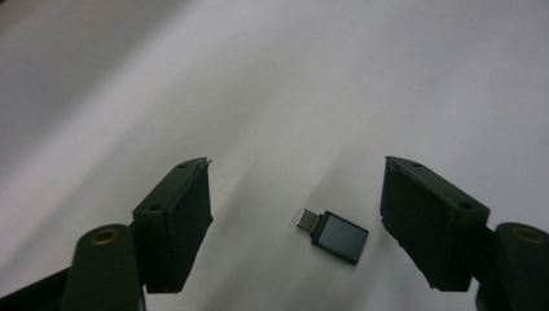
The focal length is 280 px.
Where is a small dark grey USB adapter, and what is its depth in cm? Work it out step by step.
Position in the image: (338, 236)
Edges: (299, 217), (362, 248)
Apparent span = sqrt((362 - 299)^2 + (248 - 217)^2) = 70 px
Physical span ≈ 2.7 cm
Distance = focal length * physical span / apparent span = 280 * 2.7 / 70 = 10.8 cm
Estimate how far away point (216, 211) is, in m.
0.119
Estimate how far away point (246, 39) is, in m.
0.151
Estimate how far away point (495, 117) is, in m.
0.133
